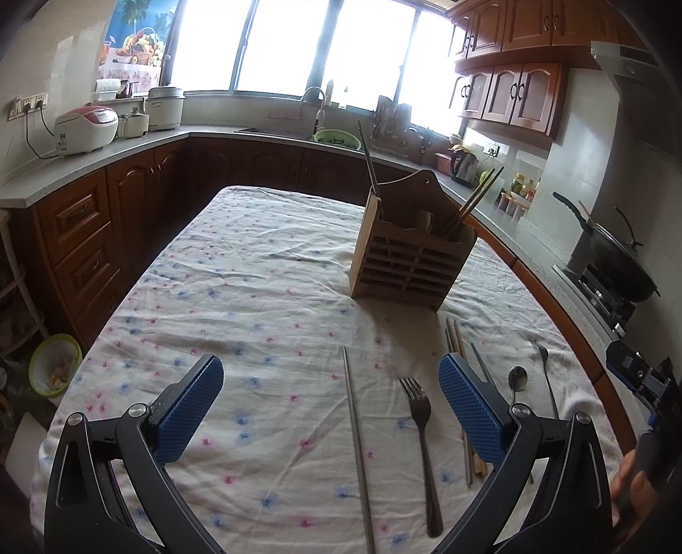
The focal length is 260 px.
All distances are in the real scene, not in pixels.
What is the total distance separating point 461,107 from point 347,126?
0.87m

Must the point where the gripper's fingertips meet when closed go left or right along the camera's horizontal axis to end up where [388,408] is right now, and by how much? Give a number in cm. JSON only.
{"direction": "right", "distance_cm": 5.9}

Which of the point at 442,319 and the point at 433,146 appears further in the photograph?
the point at 433,146

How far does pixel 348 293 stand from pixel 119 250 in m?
1.08

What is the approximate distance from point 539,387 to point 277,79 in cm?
233.9

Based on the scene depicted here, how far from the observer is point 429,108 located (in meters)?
1.74

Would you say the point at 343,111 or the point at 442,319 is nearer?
the point at 442,319

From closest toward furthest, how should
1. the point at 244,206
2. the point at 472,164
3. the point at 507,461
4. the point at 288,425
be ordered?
the point at 507,461, the point at 288,425, the point at 244,206, the point at 472,164

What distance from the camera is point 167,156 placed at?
1.07 meters

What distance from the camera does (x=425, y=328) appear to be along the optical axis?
1.099 feet

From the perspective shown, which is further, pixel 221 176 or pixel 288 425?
pixel 221 176

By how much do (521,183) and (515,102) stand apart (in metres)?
0.48

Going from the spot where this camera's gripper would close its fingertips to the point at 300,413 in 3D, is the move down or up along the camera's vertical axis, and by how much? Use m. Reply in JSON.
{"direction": "down", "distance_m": 0.081}

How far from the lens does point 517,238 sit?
2.353 ft

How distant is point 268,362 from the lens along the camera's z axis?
24.3 centimetres

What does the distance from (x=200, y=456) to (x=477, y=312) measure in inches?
17.09

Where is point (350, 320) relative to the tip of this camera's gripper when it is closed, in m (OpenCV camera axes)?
(0.027, 0.015, 0.189)

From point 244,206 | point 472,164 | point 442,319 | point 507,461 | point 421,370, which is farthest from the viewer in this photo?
point 472,164

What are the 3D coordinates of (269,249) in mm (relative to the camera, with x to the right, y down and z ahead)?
(-93, -49, 412)

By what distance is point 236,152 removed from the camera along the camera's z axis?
1.30m

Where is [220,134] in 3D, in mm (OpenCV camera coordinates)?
(-602, -816, 1224)

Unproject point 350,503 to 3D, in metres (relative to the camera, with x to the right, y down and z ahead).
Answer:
(0.017, 0.170, 0.146)

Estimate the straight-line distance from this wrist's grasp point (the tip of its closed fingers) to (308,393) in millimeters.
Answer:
119

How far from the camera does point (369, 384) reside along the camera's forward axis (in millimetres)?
248

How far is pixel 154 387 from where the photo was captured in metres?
0.18

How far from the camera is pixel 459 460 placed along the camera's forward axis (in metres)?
0.18

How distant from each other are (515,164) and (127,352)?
73.89 inches
